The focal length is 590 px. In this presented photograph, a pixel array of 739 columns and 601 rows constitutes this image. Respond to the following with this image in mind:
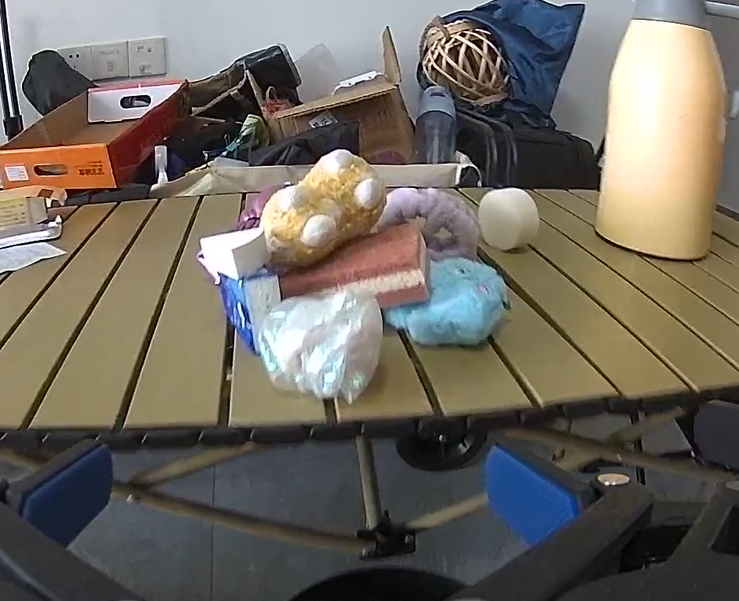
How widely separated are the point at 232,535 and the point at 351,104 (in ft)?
2.387

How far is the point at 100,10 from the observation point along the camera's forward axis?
1119 millimetres

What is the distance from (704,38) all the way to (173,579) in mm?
975

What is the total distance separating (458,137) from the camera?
3.270 ft

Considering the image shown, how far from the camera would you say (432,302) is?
0.398 m

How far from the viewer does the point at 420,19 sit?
1260 mm

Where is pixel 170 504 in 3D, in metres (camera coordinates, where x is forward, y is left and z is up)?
(0.412, 0.150, -0.157)

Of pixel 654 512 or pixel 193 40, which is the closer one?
pixel 654 512

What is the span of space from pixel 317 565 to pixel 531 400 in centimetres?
60.5

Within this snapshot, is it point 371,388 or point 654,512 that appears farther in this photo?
point 371,388

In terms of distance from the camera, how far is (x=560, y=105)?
4.590 feet

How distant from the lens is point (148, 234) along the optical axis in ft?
2.076

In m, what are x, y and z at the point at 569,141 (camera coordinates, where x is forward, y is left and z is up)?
(1.071, -0.395, 0.306)

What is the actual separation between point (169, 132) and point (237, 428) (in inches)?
31.04

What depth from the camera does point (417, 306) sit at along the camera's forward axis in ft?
1.314

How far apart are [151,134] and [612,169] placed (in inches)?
27.49

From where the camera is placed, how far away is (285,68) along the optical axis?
3.655 feet

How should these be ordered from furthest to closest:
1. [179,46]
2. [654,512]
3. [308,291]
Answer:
1. [179,46]
2. [308,291]
3. [654,512]

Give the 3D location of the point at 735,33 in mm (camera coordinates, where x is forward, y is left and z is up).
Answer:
(1887, -1536, 1073)

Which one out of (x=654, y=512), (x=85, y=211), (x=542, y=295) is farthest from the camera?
(x=85, y=211)

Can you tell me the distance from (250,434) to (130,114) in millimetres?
954

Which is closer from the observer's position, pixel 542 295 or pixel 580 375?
pixel 580 375

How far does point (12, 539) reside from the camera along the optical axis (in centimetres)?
6.7
